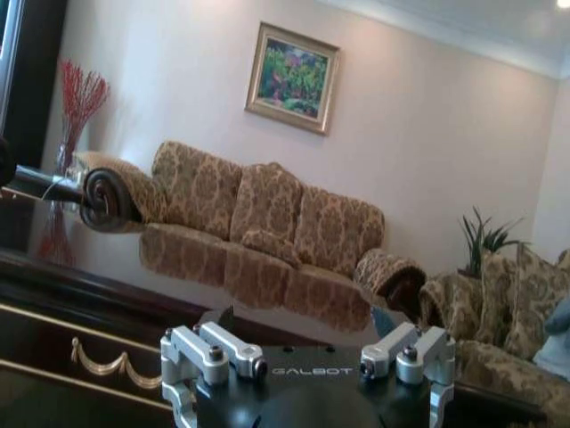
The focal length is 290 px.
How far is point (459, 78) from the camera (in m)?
2.892
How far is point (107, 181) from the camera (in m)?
1.851
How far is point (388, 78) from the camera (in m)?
2.863
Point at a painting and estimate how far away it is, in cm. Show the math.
Pixel: (296, 66)
Endpoints: (253, 71), (333, 85)
Size in the image = √((333 − 253)² + (85 − 71)²) = 81 px
Actual size ≈ 78.8 cm
Distance = focal length × actual size / size in the image = 290 × 78.8 / 81 = 282.1 cm
